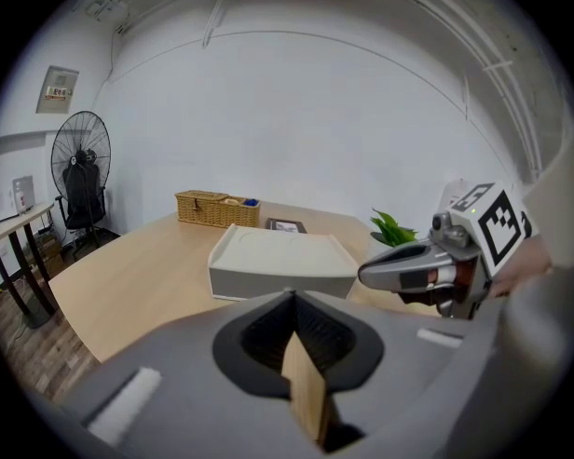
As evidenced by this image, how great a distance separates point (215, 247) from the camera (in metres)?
0.204

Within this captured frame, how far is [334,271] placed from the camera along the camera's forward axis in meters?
0.222

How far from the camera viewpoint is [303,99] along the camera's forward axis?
707 mm

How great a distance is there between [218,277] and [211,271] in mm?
15

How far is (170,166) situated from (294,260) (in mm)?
1292

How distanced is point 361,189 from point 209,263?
1.018 metres

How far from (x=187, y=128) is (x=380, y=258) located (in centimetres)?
133.7

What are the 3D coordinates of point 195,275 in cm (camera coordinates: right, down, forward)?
(-18.2, 9.2, 24.4)

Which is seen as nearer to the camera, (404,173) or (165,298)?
(165,298)

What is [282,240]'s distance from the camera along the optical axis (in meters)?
0.292

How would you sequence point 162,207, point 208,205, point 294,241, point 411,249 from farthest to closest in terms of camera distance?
point 162,207, point 208,205, point 294,241, point 411,249

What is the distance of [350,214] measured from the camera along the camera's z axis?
0.975 metres

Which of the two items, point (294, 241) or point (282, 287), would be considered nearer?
point (282, 287)

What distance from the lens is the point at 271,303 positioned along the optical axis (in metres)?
0.089

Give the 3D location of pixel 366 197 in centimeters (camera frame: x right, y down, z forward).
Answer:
(57.8, -22.8, 92.5)

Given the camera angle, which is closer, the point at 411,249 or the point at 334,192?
the point at 411,249

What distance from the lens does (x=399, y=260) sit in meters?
0.135

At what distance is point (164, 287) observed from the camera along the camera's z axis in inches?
7.67

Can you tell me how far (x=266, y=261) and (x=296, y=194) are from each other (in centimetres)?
78.4

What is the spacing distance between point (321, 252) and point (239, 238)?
166mm

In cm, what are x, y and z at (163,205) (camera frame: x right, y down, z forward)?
(-111.4, -21.3, 101.8)

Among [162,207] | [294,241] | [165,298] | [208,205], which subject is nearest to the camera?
[165,298]

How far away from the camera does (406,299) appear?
0.469 feet
